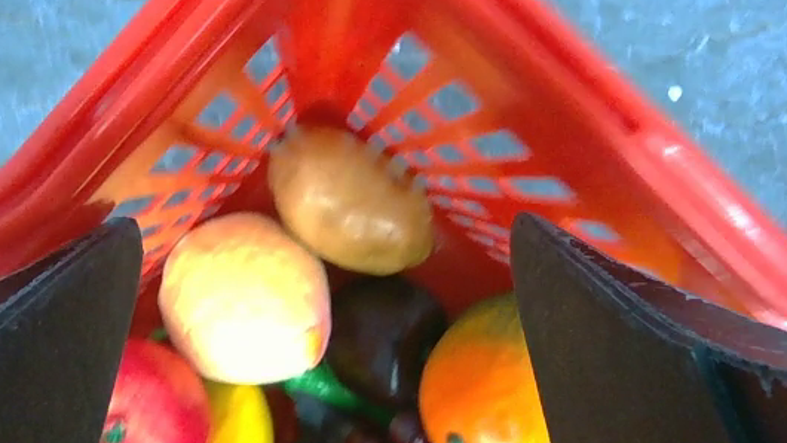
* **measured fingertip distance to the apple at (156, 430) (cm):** 14
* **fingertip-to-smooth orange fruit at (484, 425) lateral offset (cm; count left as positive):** -6
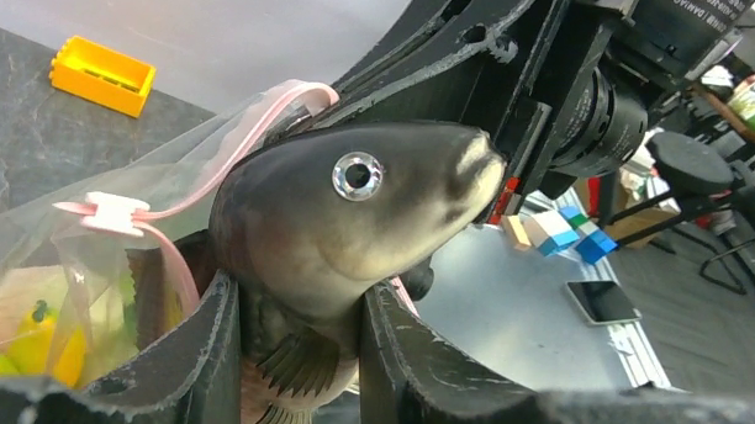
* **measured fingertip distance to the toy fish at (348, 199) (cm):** 5
